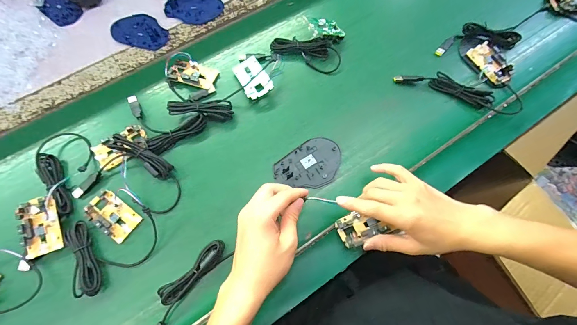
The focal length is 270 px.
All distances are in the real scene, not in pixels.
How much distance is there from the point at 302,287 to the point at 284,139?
22.2 centimetres

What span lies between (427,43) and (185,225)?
0.555 meters

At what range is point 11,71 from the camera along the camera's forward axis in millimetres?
471

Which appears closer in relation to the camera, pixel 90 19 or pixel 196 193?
pixel 196 193

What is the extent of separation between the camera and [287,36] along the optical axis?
515mm

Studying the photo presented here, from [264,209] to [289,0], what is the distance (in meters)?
0.448

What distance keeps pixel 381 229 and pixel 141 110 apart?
419 mm

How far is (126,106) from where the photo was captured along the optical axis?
18.04 inches

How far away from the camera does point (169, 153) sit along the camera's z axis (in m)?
0.429

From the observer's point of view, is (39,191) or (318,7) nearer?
(39,191)

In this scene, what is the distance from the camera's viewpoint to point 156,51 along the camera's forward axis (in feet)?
1.640

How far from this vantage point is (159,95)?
465 mm

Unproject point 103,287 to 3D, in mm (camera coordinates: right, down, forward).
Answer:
(-251, 170, 369)

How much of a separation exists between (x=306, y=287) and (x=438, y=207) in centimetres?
19.9

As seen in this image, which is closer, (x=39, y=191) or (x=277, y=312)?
(x=277, y=312)

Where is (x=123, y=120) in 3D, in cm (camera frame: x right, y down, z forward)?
(-27.3, -6.9, 45.0)

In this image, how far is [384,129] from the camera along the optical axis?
1.488 feet

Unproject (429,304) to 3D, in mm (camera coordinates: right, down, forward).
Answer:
(161, 162, 312)

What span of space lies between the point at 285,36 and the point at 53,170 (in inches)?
17.50

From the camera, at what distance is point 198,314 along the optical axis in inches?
14.77

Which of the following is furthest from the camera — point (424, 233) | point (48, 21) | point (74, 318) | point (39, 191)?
point (48, 21)

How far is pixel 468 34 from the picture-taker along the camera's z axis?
1.742 feet

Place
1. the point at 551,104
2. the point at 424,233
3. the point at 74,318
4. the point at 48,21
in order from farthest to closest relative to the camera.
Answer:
1. the point at 48,21
2. the point at 551,104
3. the point at 74,318
4. the point at 424,233
